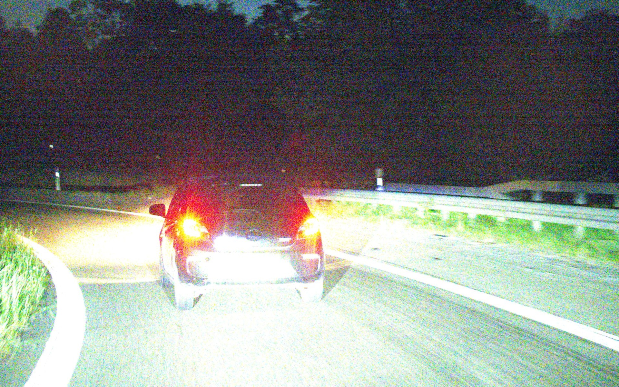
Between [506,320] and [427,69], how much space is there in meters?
20.1

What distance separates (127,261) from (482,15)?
16.7 meters

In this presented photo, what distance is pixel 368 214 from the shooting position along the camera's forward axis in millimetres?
27019

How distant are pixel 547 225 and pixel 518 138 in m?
14.4

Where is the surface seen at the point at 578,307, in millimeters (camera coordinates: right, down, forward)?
(3088, 1336, 12599)

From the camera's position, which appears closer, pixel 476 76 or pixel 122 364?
pixel 122 364

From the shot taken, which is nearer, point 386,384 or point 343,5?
point 386,384

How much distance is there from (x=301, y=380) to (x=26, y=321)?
3.29 m

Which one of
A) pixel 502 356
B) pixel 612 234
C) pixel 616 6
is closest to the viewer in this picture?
pixel 502 356

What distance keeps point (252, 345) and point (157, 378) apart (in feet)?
4.86

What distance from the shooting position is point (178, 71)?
4710 centimetres

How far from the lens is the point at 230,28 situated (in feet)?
147

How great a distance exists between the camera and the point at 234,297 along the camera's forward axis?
10.8m

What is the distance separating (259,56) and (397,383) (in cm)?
3723

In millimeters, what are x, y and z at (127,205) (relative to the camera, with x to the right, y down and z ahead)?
(-5985, 542, 36689)

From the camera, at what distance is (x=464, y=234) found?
21541 millimetres

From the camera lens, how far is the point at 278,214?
1177 cm

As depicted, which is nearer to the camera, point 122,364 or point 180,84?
point 122,364

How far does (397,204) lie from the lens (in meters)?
26.0

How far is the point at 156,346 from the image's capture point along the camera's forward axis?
10651 mm

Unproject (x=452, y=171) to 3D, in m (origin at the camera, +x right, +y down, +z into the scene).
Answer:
(4.38, -0.55, 33.29)

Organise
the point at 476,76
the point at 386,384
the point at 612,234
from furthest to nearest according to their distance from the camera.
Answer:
the point at 476,76 → the point at 612,234 → the point at 386,384

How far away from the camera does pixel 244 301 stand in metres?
10.8
